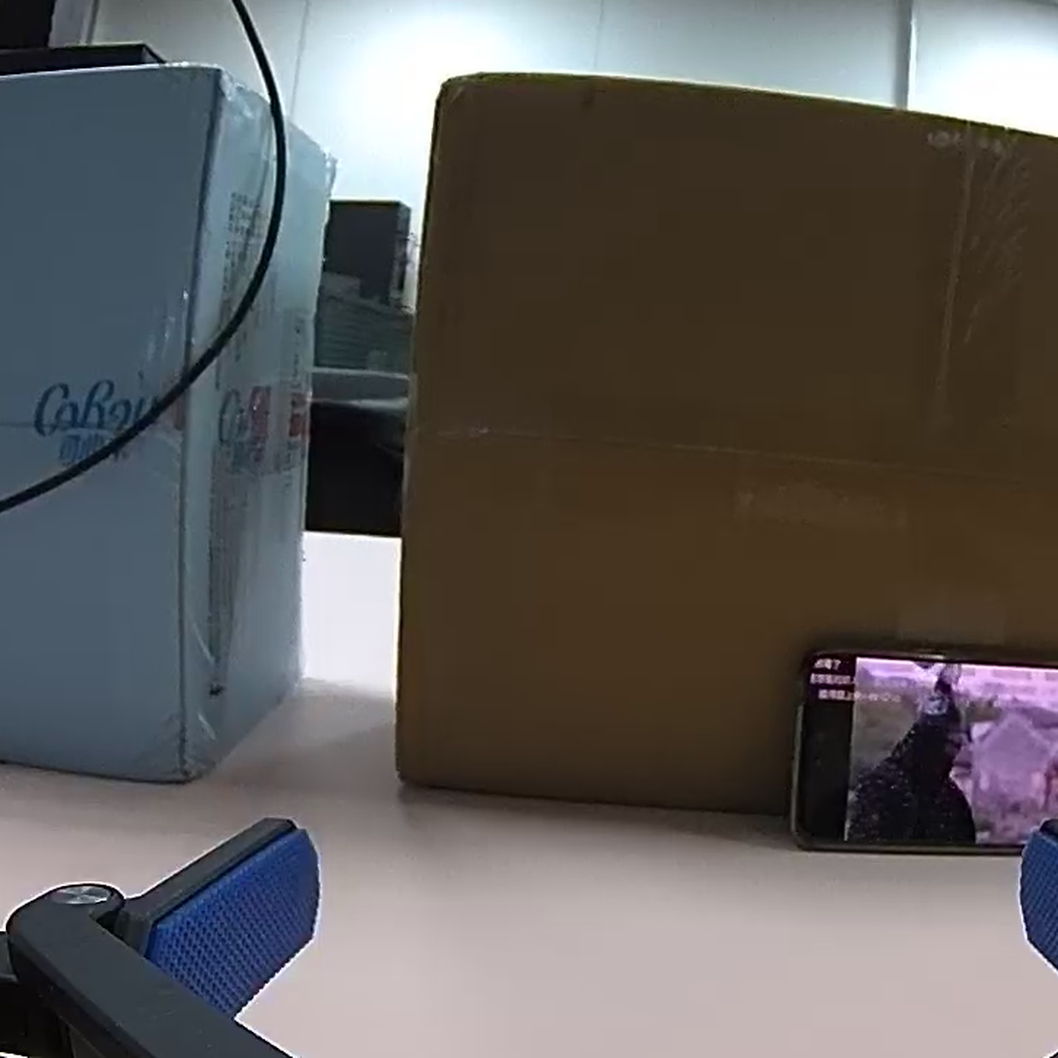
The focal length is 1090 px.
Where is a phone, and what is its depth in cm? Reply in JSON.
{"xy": [910, 745], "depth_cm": 41.1}
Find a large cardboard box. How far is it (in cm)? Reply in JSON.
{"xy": [764, 376], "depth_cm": 40.7}
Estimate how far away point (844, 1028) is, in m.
0.278
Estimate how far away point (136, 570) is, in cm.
38.0
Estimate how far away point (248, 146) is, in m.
0.382
